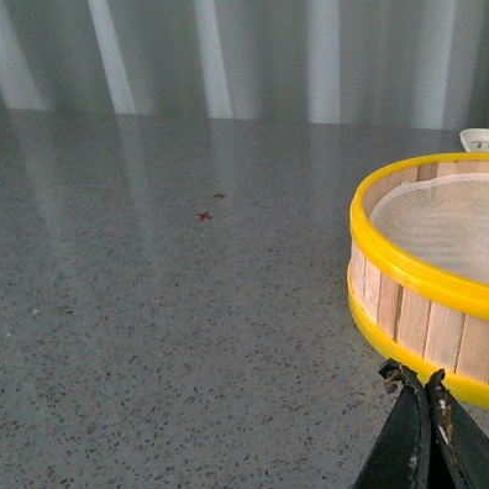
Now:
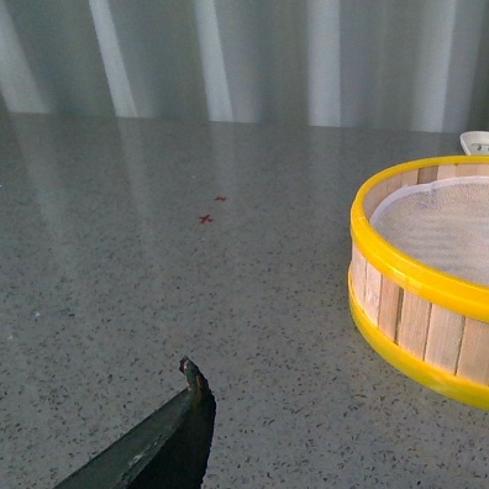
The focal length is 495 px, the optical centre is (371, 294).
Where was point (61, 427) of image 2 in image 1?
[58, 425]
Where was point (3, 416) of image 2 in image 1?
[0, 414]
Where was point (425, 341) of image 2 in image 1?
[424, 339]
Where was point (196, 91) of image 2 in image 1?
[196, 88]
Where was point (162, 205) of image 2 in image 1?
[161, 202]
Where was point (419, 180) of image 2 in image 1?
[418, 178]
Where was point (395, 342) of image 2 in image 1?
[395, 340]
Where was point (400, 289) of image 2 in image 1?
[400, 287]
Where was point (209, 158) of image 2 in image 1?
[208, 155]
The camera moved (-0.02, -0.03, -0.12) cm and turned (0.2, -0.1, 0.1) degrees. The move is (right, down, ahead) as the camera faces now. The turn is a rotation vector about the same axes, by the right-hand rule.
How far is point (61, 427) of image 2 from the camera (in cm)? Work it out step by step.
In image 1: (58, 425)
Lens distortion: small
With the camera's turn undone = (58, 425) rotated by (-0.2, 0.1, -0.1) degrees = (59, 427)
Disparity in x = 59 - 61 = -2 px, too small to triangulate
Depth ≈ 22.7 cm
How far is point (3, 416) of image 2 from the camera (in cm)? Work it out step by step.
In image 1: (0, 414)
Lens distortion: too large to triangulate
Depth ≈ 23.2 cm
